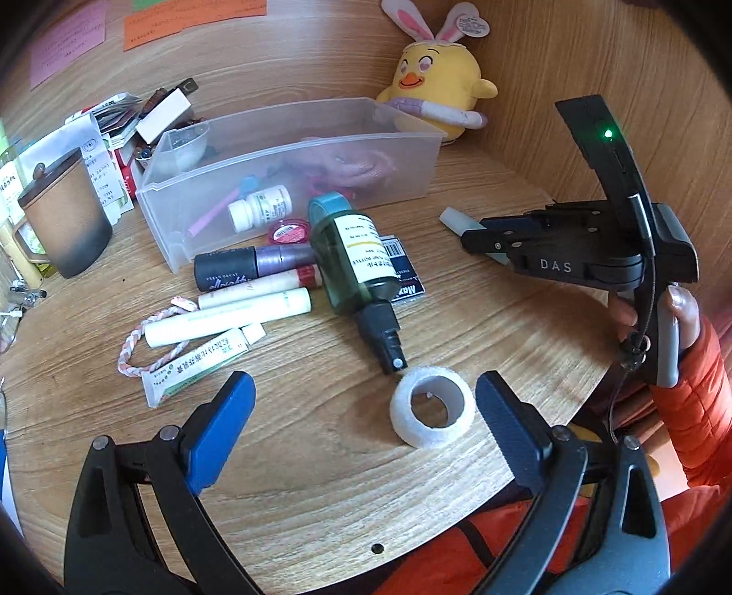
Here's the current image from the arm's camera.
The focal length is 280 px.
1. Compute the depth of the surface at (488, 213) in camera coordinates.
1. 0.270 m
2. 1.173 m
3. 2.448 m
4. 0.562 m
1
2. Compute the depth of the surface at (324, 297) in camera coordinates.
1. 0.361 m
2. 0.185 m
2
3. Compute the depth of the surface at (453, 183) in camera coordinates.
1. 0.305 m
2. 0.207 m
1
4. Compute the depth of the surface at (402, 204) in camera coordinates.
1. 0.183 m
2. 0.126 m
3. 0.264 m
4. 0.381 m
3
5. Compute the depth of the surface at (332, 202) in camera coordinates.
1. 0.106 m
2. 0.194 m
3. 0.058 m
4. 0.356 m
2
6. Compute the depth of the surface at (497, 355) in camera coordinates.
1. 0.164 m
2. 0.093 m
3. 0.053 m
1
